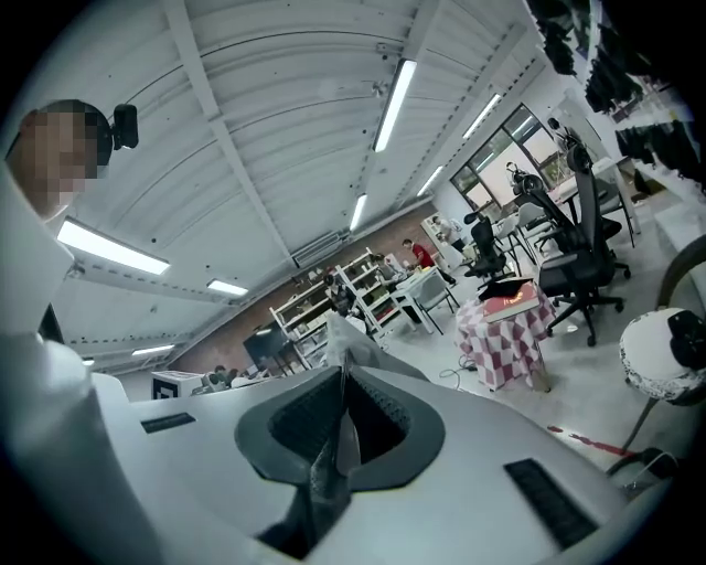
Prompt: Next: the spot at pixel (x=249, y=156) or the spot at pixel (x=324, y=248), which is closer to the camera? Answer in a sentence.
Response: Comparing the spot at pixel (x=249, y=156) with the spot at pixel (x=324, y=248), the nearer to the camera is the spot at pixel (x=249, y=156).

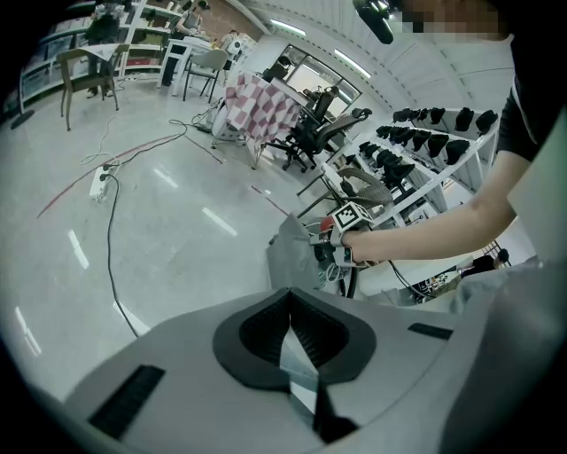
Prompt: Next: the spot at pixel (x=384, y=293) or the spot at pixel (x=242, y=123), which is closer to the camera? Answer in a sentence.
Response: Comparing the spot at pixel (x=384, y=293) with the spot at pixel (x=242, y=123), the nearer to the camera is the spot at pixel (x=242, y=123).

